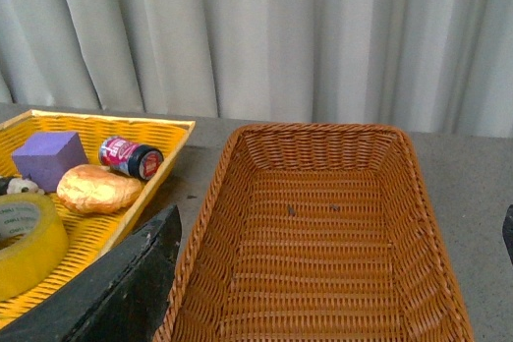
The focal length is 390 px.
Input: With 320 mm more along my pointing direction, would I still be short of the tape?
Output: no
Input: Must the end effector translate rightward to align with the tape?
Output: no
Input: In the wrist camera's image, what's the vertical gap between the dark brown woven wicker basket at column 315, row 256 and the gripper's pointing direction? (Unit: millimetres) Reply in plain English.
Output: In the tool frame, the up-or-down offset from the tool line to the dark brown woven wicker basket is 255 mm down.
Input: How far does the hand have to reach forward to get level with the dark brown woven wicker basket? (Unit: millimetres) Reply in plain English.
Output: Measured along the approach axis, the fingertips are short of the dark brown woven wicker basket by 212 mm.
